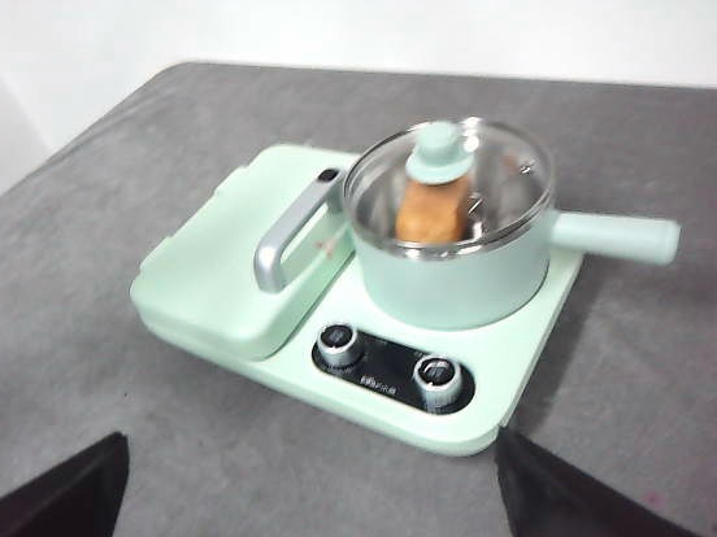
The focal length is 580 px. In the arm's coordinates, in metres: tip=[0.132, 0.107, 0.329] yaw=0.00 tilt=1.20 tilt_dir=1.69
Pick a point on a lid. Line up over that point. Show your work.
Lid: at (448, 180)
Going straight down, the gripper lands: below the picture
Error right in the picture ≈ 0.061 m
Error up in the picture ≈ 0.304 m
Picture right, in the arm's axes = (cos(yaw), sin(yaw)) = (cos(0.00), sin(0.00)) = (1.000, 0.000)
Picture up, in the arm's axes = (-sin(yaw), cos(yaw)) = (0.000, 1.000)
Move = error right · picture right + error up · picture up = 0.061 · (1.000, 0.000) + 0.304 · (0.000, 1.000) = (0.061, 0.304) m
Target = tip + move = (0.132, 0.107) + (0.061, 0.304) = (0.193, 0.411) m
Distance to move = √(0.061² + 0.304²) = 0.310 m
Lined up before the move (within 0.02 m)? 0.310 ≥ 0.02, so no
